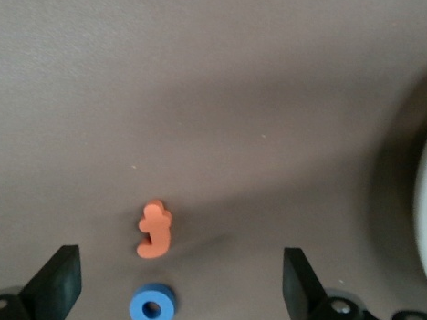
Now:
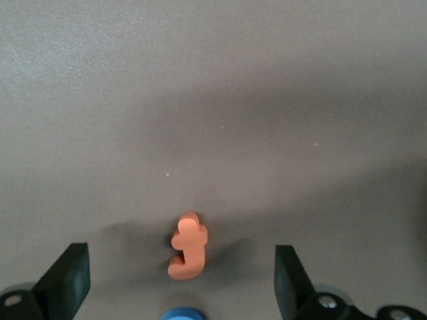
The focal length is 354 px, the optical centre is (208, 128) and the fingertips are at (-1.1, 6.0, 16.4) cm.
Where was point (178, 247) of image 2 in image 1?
[145, 230]
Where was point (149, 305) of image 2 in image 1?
[121, 282]
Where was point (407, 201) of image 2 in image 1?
[346, 185]
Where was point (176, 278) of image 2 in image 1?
[144, 257]
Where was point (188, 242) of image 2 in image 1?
[154, 226]
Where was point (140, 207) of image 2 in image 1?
[110, 196]
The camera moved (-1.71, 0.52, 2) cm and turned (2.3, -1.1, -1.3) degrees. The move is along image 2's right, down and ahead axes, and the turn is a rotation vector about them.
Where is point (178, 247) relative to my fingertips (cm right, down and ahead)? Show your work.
In image 1: (145, 230)
Lens distortion: small
Corrected for the turn = (145, 230) rotated by (-2.3, 1.1, 1.3) degrees = (149, 244)
Shift in x = 149 − 178 = -29 px
Pixels from centre = 149 − 208 = -59 px
Depth = (focal length × move right − pixels from centre × move ahead) ÷ shift = (354 × (-1.71) − (-59) × 2) ÷ (-29) = (-605.34 − (-118)) ÷ (-29) = -487.34 ÷ (-29) = 16.8 cm
Right of the camera = (x − centre x) × depth ÷ focal length = (178 − 208) × 16.8 ÷ 354 = -1.4 cm
Down from the camera = (y − centre y) × depth ÷ focal length = (247 − 128) × 16.8 ÷ 354 = 5.6 cm
From the fingertips = (right, down, depth) − fingertips = (-1.4, 5.6, 16.8) − (-1.1, 6.0, 16.4) = (-0.3, -0.4, 0.4) cm
Would closing now pinch that exact spot? yes
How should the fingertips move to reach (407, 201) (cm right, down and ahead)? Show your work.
In image 1: (346, 185)
Lens distortion: small
Corrected for the turn = (346, 185) rotated by (-2.3, 1.1, 1.3) degrees = (353, 203)
Shift in x = 353 − 407 = -54 px
Pixels from centre = 353 − 208 = 145 px
Depth = (focal length × move right − pixels from centre × move ahead) ÷ shift = (354 × (-1.71) − 145 × 2) ÷ (-54) = (-605.34 − 290) ÷ (-54) = -895.34 ÷ (-54) = 16.6 cm
Right of the camera = (x − centre x) × depth ÷ focal length = (407 − 208) × 16.6 ÷ 354 = 9.3 cm
Down from the camera = (y − centre y) × depth ÷ focal length = (201 − 128) × 16.6 ÷ 354 = 3.4 cm
From the fingertips = (right, down, depth) − fingertips = (9.3, 3.4, 16.6) − (-1.1, 6.0, 16.4) = (10.4, -2.6, 0.2) cm
Would closing now pinch that exact spot? no
